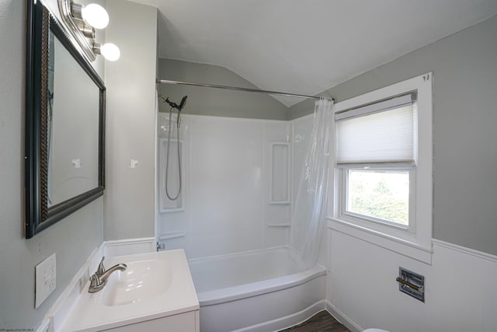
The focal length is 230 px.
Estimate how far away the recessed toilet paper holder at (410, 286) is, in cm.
158.8
